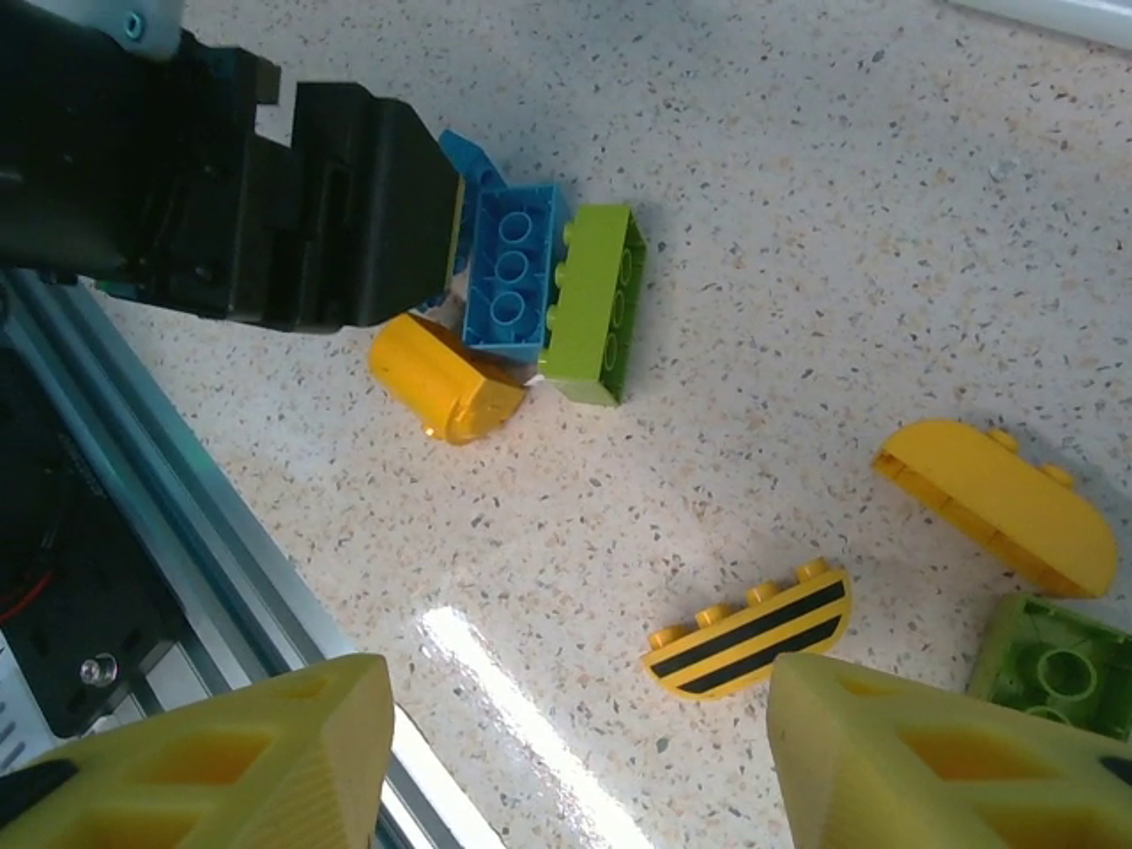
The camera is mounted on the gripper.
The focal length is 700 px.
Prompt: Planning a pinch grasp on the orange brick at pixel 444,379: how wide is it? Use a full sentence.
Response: The width across the orange brick at pixel 444,379 works out to 0.03 m.

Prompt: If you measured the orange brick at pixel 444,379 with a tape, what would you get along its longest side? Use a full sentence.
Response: The longest visible dimension of the orange brick at pixel 444,379 is 0.05 m.

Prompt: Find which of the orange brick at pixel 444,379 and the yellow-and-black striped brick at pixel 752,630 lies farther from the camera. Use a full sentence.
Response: In terms of distance to the camera, between the orange brick at pixel 444,379 and the yellow-and-black striped brick at pixel 752,630 the larger belongs to the orange brick.

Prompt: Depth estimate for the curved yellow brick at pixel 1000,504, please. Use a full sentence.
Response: The depth of the curved yellow brick at pixel 1000,504 is 0.18 m.

